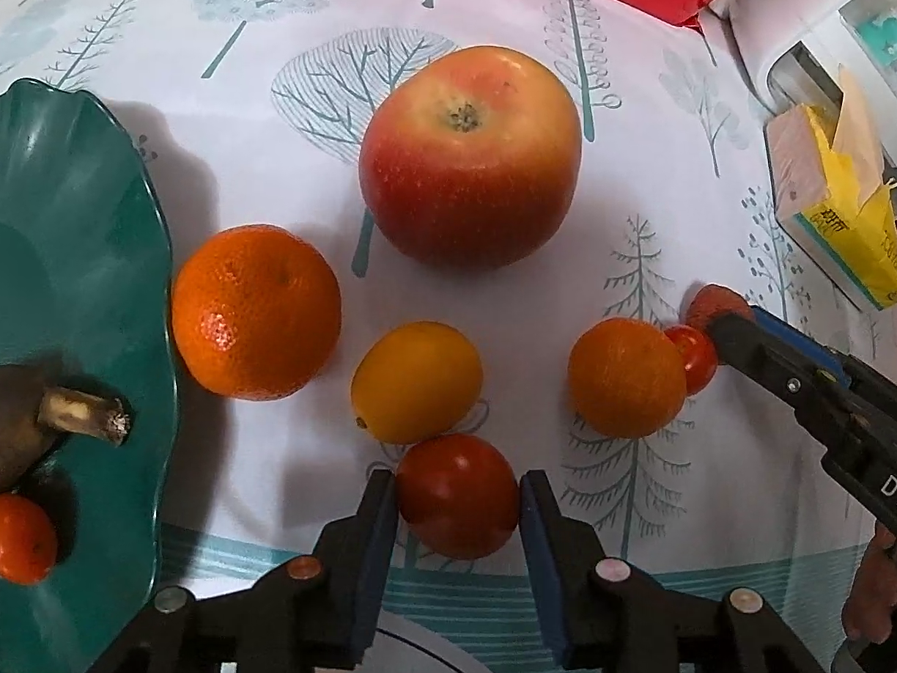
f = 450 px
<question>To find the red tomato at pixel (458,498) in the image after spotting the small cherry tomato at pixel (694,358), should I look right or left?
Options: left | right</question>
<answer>left</answer>
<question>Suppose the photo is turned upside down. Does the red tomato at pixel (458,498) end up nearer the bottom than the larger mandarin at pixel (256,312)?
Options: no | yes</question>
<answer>no</answer>
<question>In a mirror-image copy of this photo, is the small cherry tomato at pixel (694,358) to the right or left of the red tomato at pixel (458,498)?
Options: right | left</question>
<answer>left</answer>
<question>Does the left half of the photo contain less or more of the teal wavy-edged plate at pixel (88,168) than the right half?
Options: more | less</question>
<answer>more</answer>
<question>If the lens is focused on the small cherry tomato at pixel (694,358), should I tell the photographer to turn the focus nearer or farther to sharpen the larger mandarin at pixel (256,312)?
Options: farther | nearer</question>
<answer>nearer</answer>
